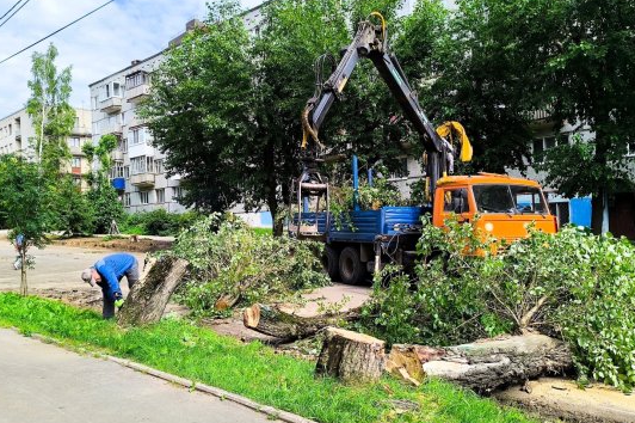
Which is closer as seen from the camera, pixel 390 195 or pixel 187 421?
pixel 187 421

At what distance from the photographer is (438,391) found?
18.3 ft

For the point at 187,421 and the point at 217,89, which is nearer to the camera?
the point at 187,421

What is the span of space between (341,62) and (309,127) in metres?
1.91

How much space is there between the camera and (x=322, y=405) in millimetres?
4983

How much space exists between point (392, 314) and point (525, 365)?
1.99 meters

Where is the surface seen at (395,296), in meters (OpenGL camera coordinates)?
(1.03, -1.12, -7.96)

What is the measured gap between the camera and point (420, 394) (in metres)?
5.47

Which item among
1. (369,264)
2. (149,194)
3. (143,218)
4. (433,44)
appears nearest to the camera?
(369,264)

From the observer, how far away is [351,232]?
15.3m

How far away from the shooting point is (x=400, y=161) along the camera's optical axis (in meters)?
21.7

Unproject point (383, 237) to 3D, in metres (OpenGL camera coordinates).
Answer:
(1.51, -0.59, -13.81)

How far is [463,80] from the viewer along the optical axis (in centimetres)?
1931

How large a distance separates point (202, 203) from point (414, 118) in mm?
16084

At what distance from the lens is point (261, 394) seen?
17.6 ft

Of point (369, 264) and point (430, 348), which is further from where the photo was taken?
point (369, 264)

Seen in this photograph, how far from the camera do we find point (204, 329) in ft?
30.1

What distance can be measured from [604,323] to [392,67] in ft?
30.2

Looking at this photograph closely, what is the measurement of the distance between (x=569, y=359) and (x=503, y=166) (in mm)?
13519

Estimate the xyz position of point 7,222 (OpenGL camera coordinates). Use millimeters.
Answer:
(-6379, -235, -12608)

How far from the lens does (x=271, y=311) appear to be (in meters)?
8.22

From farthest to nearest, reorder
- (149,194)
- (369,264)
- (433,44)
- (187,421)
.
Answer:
(149,194)
(433,44)
(369,264)
(187,421)

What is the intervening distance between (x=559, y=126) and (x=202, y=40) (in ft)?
45.6
